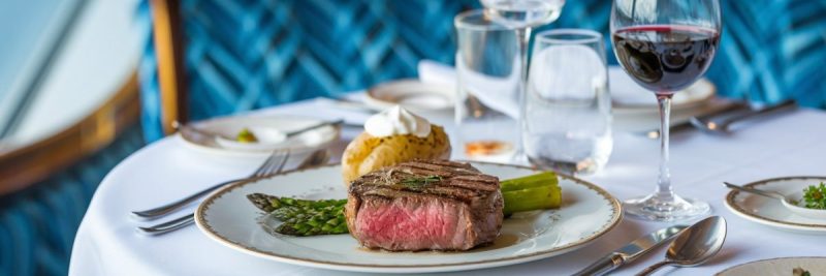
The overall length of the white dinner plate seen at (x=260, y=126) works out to 0.14 m.
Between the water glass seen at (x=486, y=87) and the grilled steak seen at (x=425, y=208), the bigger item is the water glass.
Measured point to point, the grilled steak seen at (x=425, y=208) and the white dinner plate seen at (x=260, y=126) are 0.45 m apart.
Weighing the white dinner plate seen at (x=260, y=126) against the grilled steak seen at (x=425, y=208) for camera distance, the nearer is the grilled steak.
